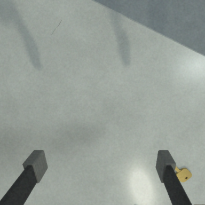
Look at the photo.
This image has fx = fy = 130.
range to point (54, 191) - 22.0 cm.
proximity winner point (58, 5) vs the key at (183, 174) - Point (58, 5).
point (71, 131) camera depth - 19.0 cm.
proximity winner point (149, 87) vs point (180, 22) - Point (149, 87).
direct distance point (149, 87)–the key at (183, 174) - 15.7 cm.
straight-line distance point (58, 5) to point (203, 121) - 24.6 cm.
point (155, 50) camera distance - 15.6 cm.
